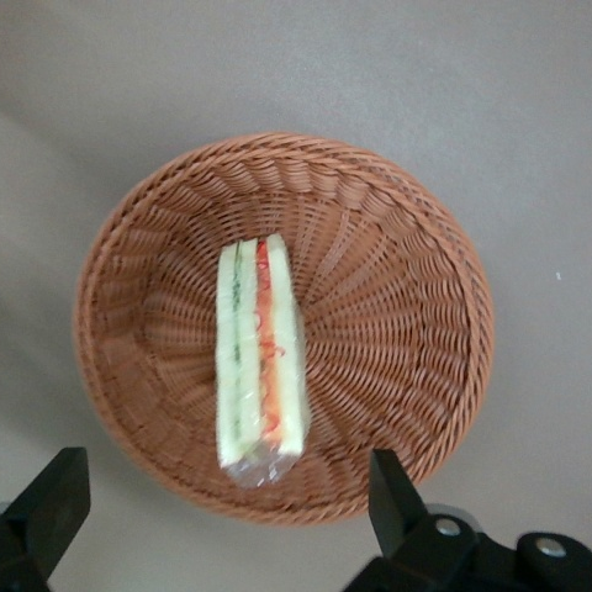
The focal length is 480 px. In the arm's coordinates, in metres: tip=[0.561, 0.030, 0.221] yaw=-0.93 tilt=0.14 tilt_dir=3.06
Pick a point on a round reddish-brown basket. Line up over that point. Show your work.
Round reddish-brown basket: at (392, 292)
Going straight down, the gripper lands at: (268, 325)
Error right in the picture: about 0.087 m
Error up in the picture: about 0.004 m
Picture right, in the arm's axes = (cos(yaw), sin(yaw)) = (cos(-0.93), sin(-0.93)) = (0.598, -0.802)
Picture up, in the arm's axes = (-sin(yaw), cos(yaw)) = (0.802, 0.598)
Move = error right * picture right + error up * picture up = 0.087 * (0.598, -0.802) + 0.004 * (0.802, 0.598) = (0.055, -0.067) m
New position = tip + move = (0.561, 0.030) + (0.055, -0.067) = (0.616, -0.037) m
Length of the move = sqrt(0.055^2 + (-0.067)^2) = 0.087 m
Lined up before moving (within 0.02 m)? 0.087 >= 0.02, so no
